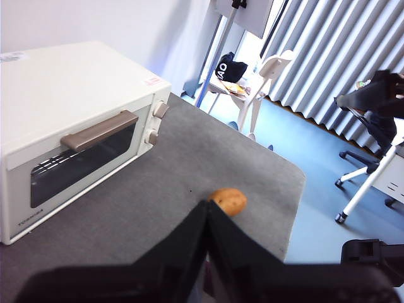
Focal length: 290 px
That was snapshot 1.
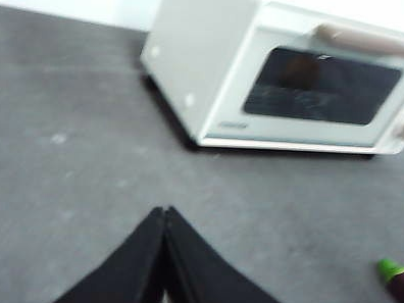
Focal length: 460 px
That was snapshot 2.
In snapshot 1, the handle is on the left.
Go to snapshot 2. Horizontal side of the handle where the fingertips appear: left
